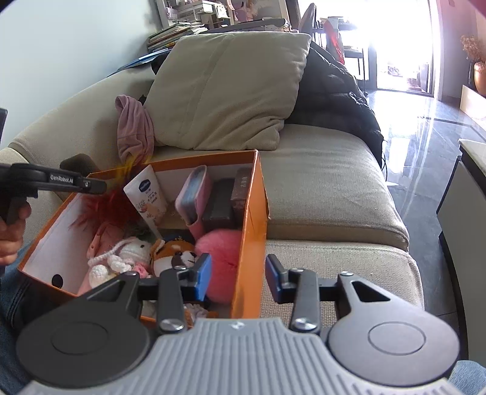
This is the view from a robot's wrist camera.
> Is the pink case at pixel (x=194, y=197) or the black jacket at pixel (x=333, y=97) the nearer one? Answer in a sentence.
It looks like the pink case is nearer.
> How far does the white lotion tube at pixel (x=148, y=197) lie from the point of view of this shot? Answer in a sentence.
That's 302 mm.
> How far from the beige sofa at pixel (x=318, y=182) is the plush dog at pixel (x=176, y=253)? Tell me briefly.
About 267 mm apart.
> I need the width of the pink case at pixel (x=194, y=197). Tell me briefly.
36 mm
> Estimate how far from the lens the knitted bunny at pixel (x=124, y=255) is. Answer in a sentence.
It's 241 mm away.
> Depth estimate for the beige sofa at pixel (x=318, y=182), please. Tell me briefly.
381 mm from the camera.
